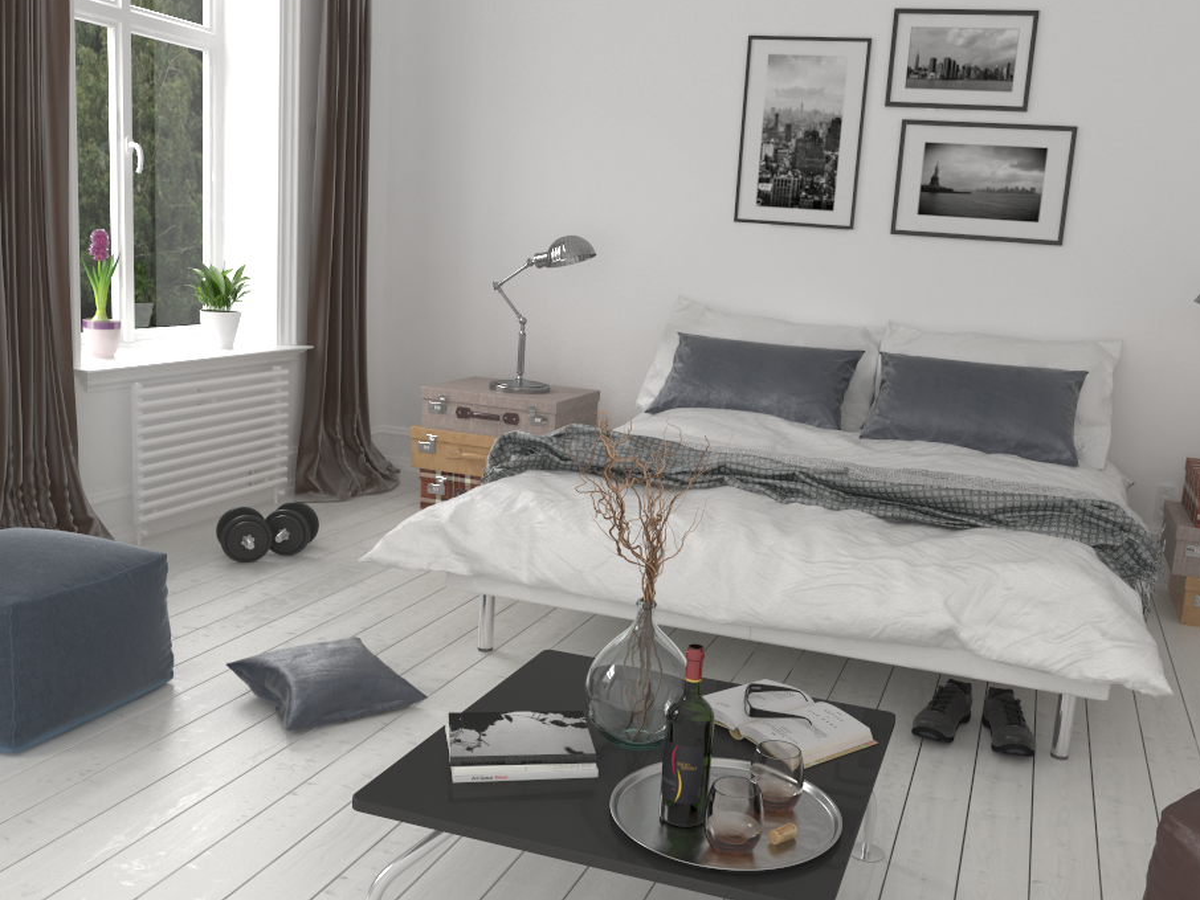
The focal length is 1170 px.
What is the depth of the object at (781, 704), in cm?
237.4
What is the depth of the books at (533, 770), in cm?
216.3
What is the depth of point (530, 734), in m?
2.159
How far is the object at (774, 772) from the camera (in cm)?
203.2
